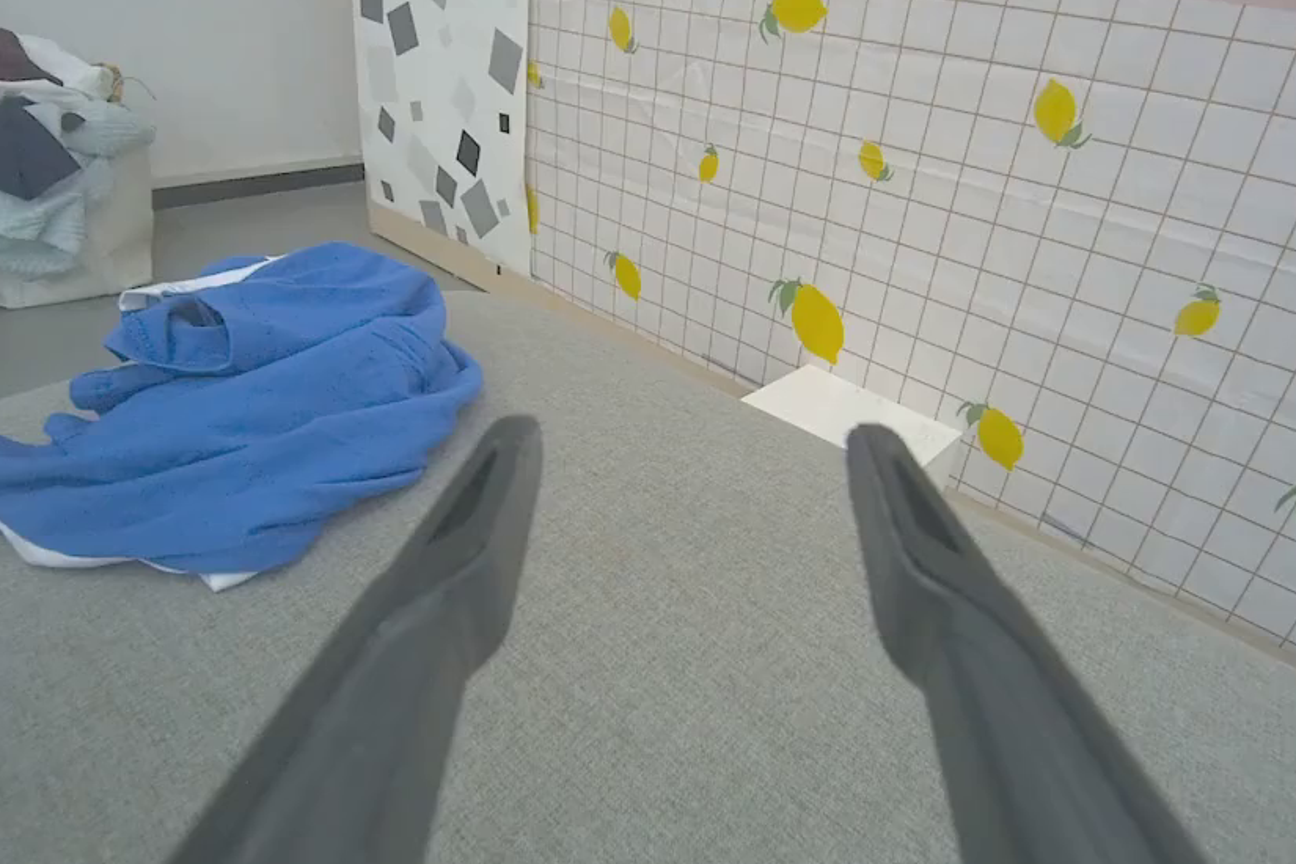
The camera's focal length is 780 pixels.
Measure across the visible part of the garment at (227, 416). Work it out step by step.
Real size ≈ 23.7 cm
Endpoints: (20, 554), (432, 280)
Size in pixels = √((432 − 20)² + (554 − 280)²) = 495 px
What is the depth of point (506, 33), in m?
1.221
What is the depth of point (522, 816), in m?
0.226
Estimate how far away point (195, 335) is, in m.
0.368
